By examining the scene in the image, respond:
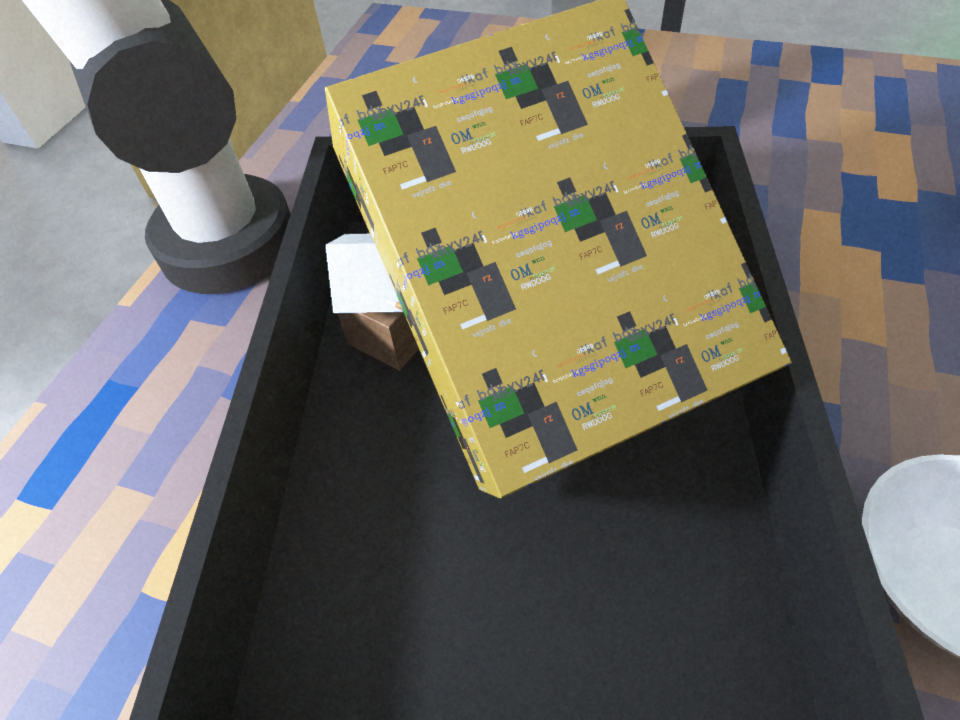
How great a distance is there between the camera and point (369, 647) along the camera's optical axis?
13.45 inches

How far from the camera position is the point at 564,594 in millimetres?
352

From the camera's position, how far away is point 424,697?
0.326 meters

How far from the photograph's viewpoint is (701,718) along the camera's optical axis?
1.030 ft

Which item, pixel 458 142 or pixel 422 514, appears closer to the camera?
pixel 458 142

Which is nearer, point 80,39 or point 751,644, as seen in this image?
point 751,644

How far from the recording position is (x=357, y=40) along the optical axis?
72.7cm

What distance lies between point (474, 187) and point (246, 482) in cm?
18.7

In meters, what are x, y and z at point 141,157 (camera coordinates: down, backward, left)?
(-0.123, -0.408, 0.206)

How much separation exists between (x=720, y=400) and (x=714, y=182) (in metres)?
0.166

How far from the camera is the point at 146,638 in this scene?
35.4cm

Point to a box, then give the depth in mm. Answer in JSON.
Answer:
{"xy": [551, 240], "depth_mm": 313}

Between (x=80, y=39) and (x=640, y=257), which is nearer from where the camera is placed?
(x=640, y=257)

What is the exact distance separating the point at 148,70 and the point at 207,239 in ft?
0.440

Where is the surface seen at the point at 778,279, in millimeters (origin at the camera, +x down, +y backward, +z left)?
(-46, -381, -169)

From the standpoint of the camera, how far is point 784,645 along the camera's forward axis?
33.1 centimetres

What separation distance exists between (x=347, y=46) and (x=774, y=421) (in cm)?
59.5

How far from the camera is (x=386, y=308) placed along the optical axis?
1.279 feet
